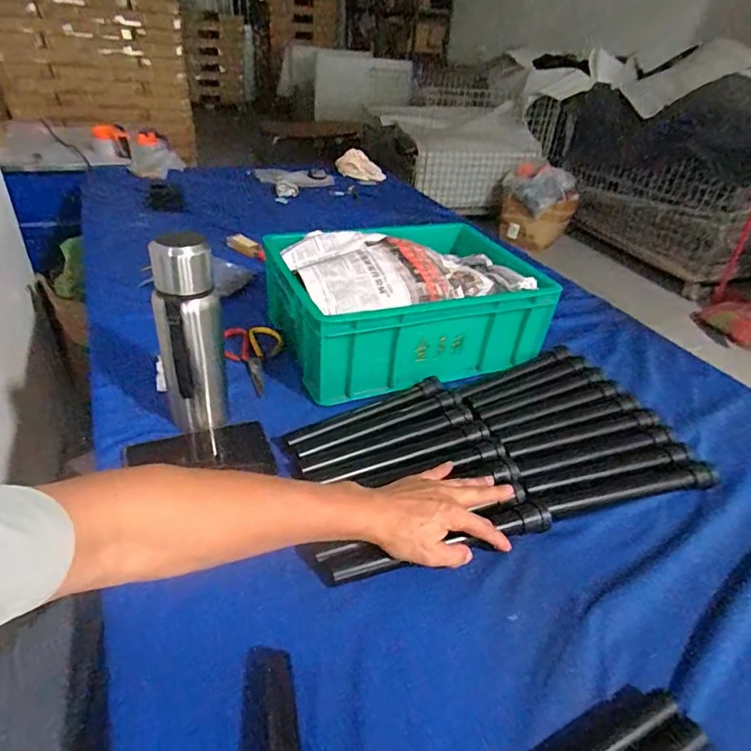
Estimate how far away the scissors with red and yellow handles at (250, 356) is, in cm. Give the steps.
Endpoints: (259, 325), (259, 396)
Physical span ≈ 11.1 cm
Apparent span = 396 - 325 = 71 px
Focal length ≈ 500 px
Depth = focal length × physical span / apparent span = 500 × 11.1 / 71 = 78.2 cm
